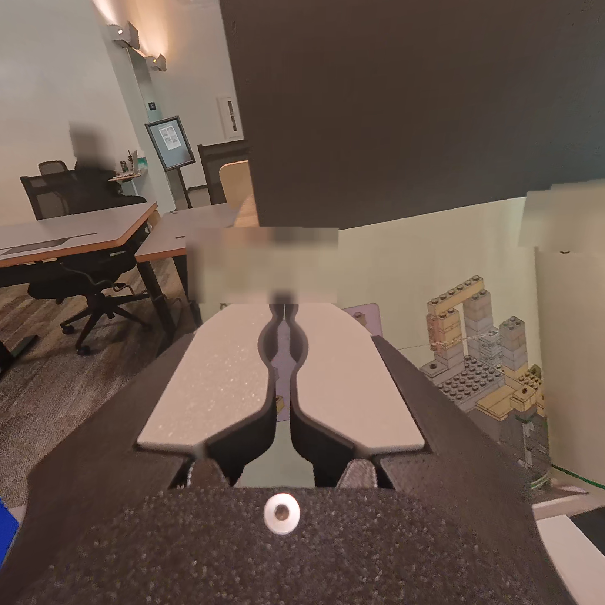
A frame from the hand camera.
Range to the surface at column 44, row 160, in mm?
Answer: Approximately 3371 mm
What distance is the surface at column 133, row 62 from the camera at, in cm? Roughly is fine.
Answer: Approximately 418 cm
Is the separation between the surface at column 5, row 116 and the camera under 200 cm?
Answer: No
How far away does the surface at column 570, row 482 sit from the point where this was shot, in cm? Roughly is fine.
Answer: Approximately 19 cm
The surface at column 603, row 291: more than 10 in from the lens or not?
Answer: No
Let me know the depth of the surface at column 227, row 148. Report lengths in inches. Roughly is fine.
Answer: Approximately 84 in
